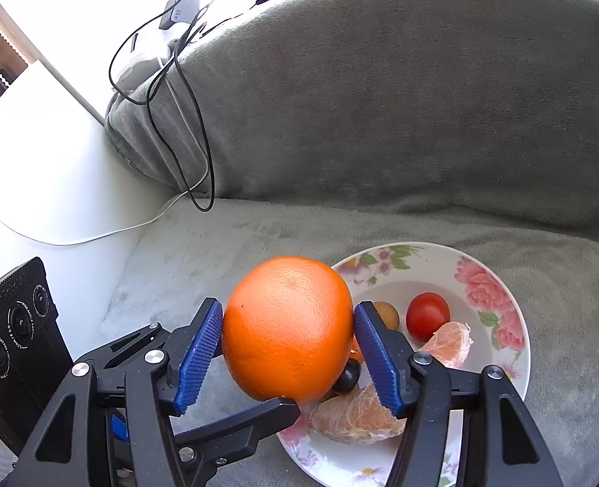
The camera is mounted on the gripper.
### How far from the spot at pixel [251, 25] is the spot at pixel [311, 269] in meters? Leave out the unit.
0.165

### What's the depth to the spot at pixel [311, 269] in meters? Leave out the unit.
0.112

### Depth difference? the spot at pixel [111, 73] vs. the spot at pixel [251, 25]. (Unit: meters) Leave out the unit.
0.102

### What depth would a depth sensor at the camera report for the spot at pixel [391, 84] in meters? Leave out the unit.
0.143

